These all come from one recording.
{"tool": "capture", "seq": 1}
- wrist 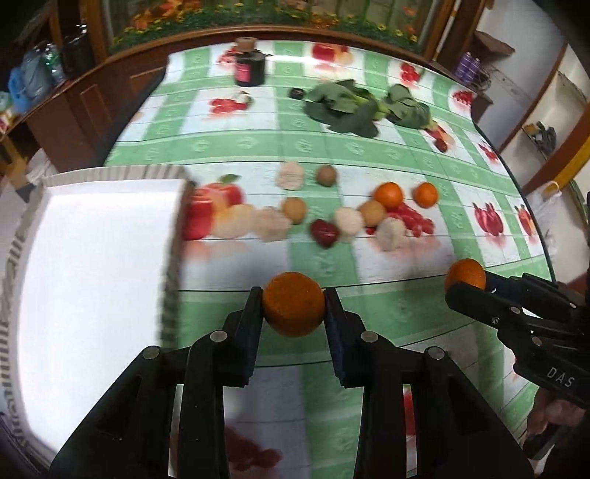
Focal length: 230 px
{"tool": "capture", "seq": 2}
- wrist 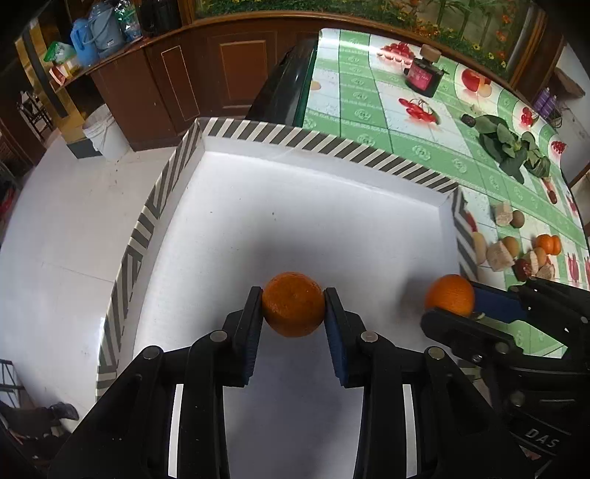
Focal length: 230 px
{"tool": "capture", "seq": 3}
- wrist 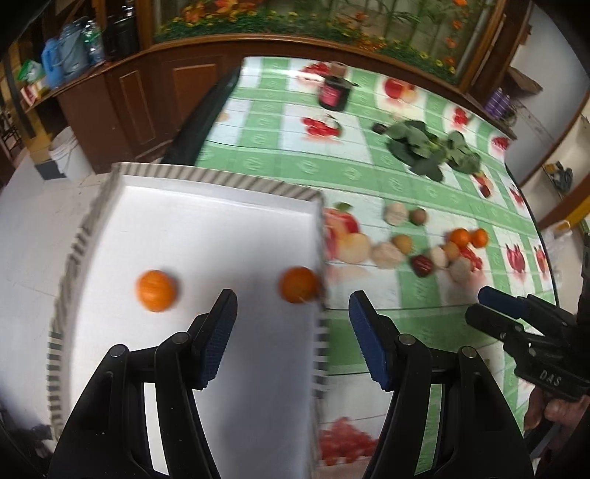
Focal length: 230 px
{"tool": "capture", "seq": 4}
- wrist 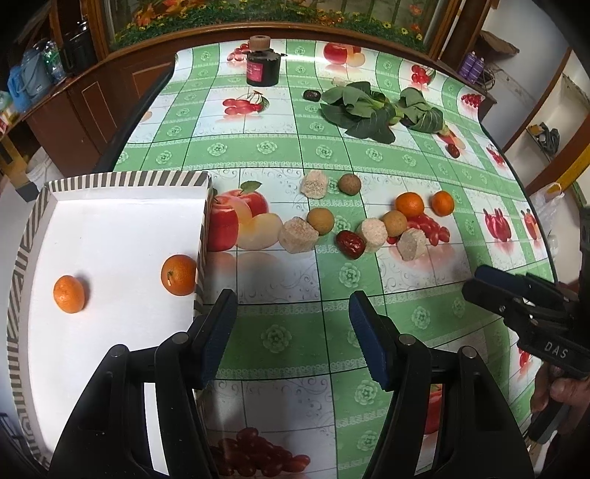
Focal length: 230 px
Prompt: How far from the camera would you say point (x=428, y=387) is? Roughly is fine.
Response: Roughly 5 cm

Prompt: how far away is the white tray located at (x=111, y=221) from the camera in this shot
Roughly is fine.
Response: Roughly 18 cm

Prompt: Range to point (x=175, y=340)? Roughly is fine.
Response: Roughly 7 cm

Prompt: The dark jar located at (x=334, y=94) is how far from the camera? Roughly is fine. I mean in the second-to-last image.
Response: Roughly 33 cm

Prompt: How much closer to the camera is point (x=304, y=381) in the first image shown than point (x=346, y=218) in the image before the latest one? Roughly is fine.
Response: 10 cm

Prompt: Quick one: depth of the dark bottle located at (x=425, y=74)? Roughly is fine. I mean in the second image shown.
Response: Roughly 24 cm

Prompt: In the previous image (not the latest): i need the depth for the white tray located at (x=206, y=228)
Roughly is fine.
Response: Roughly 21 cm

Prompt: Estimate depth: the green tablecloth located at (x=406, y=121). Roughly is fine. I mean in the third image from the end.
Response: Roughly 24 cm

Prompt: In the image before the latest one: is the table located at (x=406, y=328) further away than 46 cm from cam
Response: No

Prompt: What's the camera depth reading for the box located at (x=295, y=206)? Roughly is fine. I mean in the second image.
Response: Roughly 16 cm

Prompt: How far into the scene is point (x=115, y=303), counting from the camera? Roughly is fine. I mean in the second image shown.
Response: Roughly 9 cm

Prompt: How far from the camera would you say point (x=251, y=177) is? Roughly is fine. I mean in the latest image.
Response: Roughly 23 cm

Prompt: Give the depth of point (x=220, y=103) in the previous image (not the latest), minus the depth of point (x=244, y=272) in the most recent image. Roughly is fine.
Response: 14 cm

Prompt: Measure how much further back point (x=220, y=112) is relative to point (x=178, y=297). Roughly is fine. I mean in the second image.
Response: Roughly 104 cm

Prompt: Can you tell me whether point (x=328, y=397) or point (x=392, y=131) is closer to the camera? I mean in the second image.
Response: Point (x=328, y=397)

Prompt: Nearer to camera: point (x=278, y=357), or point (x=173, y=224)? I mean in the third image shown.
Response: Point (x=278, y=357)

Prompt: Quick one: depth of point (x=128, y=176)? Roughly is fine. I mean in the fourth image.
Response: Roughly 17 cm

